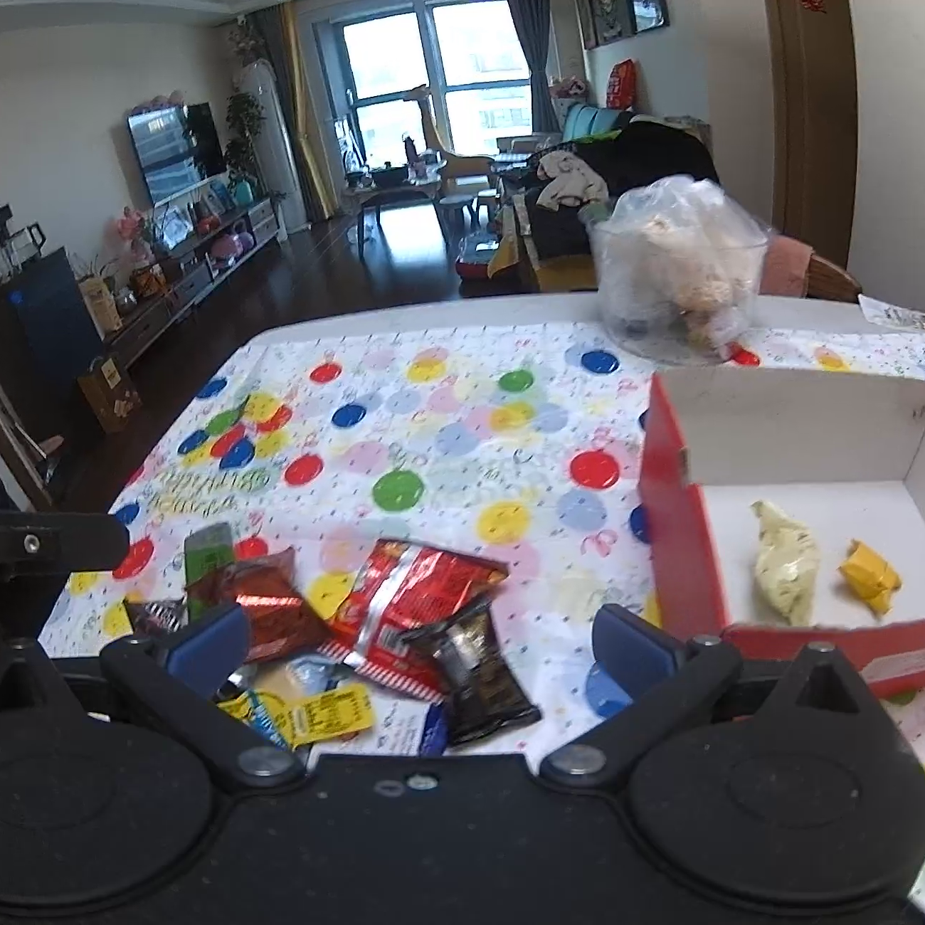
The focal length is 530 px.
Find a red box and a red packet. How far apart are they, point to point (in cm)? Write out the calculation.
Red box: pixel (879, 460), depth ≈ 33.3 cm
Red packet: pixel (408, 585), depth ≈ 33.6 cm
Difference across the image ≈ 41.3 cm
Depth difference = 33.6 - 33.3 = 0.3 cm
Total distance = sqrt(difference across the image^2 + depth difference^2) = sqrt(41.3^2 + 0.3^2) = 41.3 cm
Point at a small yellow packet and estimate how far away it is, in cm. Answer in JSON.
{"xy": [867, 573], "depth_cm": 26.7}
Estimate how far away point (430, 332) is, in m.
0.667
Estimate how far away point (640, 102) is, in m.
2.206
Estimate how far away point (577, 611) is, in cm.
33.1
